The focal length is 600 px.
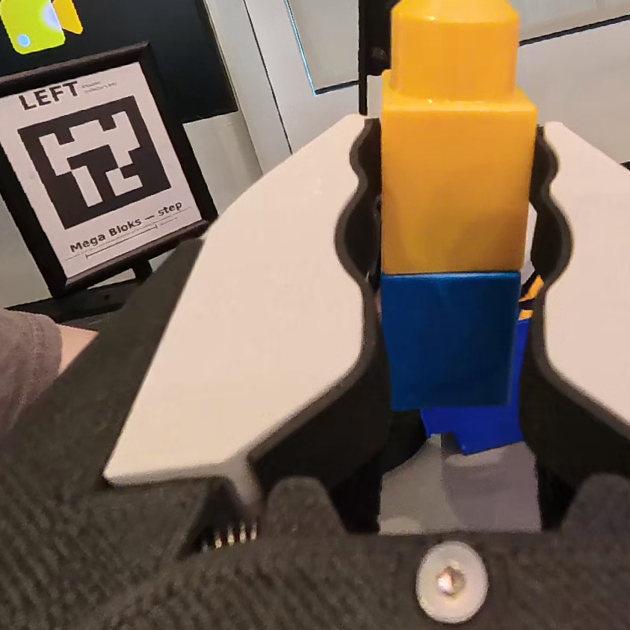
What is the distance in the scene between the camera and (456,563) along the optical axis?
0.189 feet

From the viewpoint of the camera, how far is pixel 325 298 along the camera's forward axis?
0.287 ft

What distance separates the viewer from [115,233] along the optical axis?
98.7 cm

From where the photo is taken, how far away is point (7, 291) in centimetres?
344.3

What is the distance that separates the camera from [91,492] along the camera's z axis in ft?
0.24

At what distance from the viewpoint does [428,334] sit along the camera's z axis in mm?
139

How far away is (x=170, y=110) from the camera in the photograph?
0.96 metres

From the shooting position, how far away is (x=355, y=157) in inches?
4.43

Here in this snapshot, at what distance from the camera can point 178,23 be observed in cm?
138.9
